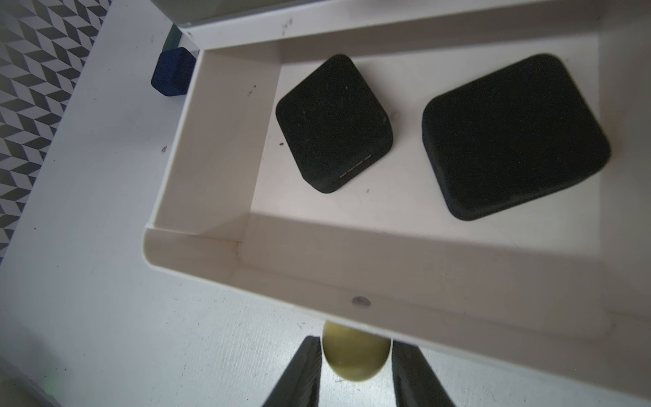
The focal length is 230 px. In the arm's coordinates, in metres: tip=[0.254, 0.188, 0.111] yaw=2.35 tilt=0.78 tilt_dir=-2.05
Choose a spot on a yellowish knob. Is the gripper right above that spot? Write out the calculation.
Yellowish knob: at (354, 363)
Where the gripper would land: (354, 344)
Error right in the picture ≈ 0.004 m
Error up in the picture ≈ -0.002 m
Picture right, in the arm's axes = (cos(yaw), sin(yaw)) = (cos(2.35), sin(2.35)) = (-0.703, 0.711)
Picture up, in the arm's axes = (-sin(yaw), cos(yaw)) = (-0.711, -0.703)
Move = error right × picture right + error up × picture up = 0.004 × (-0.703, 0.711) + (-0.002) × (-0.711, -0.703) = (-0.001, 0.004) m
Goal = tip + move = (0.254, 0.188) + (-0.001, 0.004) = (0.253, 0.192) m
Length of the move = √((-0.001)² + 0.004²) = 0.004 m
Lined up (within 0.02 m)? 0.004 < 0.02, so yes
